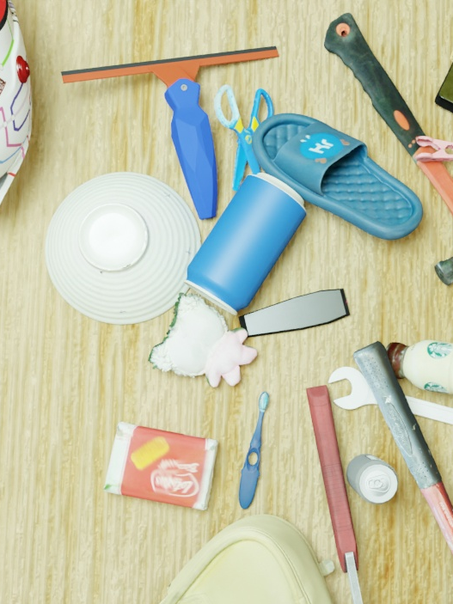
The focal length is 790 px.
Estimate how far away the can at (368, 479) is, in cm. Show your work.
Edge pixels: (346, 478), (397, 478)
Physical size across the view ≈ 5.4 cm
Apparent size = 397 - 346 = 51 px
Depth = focal length × physical size / apparent size = 790 × 5.4 / 51 = 83.6 cm
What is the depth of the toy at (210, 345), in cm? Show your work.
Edge pixels: (174, 314), (257, 356)
Physical size across the view ≈ 10.4 cm
Apparent size = √((257 - 174)² + (356 - 314)²) = 93 px
Depth = focal length × physical size / apparent size = 790 × 10.4 / 93 = 88.3 cm
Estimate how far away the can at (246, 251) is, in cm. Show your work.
Edge pixels: (284, 183), (209, 299)
Physical size across the view ≈ 15.3 cm
Apparent size = √((284 - 209)² + (299 - 183)²) = 138 px
Depth = focal length × physical size / apparent size = 790 × 15.3 / 138 = 87.6 cm
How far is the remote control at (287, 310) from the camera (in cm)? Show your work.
Edge pixels: (242, 327), (346, 301)
Physical size across the view ≈ 12.3 cm
Apparent size = √((346 - 242)² + (327 - 301)²) = 107 px
Depth = focal length × physical size / apparent size = 790 × 12.3 / 107 = 90.8 cm
